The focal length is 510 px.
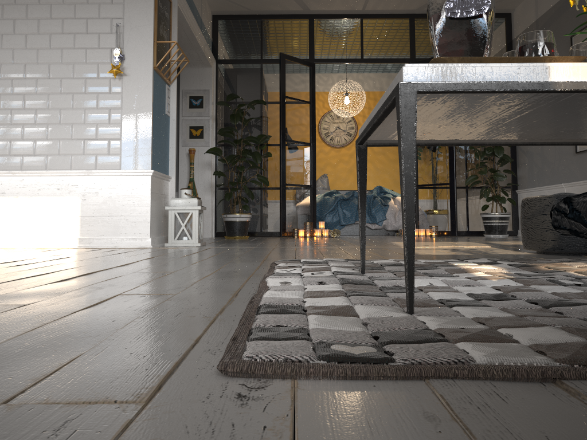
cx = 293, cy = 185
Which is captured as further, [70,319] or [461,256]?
[461,256]

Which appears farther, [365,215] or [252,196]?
[252,196]

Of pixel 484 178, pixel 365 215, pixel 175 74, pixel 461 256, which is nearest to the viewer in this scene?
pixel 365 215

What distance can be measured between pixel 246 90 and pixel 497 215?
356 centimetres

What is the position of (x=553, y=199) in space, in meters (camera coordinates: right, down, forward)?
(1.46, 0.08, 2.84)

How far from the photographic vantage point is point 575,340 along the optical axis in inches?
29.1

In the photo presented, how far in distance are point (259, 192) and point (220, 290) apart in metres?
5.29

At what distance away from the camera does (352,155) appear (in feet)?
30.9

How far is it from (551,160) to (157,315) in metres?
5.78

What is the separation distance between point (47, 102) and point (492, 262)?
3.43 m

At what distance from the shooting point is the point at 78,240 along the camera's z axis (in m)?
3.87

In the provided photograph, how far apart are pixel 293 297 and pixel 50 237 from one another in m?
3.29

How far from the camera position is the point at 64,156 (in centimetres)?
391

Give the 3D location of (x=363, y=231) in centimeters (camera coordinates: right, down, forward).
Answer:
(23, 15, 168)

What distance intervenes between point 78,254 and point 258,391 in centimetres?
287

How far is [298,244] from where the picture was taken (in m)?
4.27

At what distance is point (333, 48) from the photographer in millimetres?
6836

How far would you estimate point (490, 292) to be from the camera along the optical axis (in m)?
1.27

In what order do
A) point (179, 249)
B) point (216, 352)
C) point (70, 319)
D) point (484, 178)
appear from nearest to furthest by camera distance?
1. point (216, 352)
2. point (70, 319)
3. point (179, 249)
4. point (484, 178)

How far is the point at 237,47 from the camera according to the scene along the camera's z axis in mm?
6843

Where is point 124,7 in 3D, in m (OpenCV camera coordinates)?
(-1.33, -1.40, 3.99)

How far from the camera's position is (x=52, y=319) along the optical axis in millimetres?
1014

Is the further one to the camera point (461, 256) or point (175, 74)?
point (175, 74)
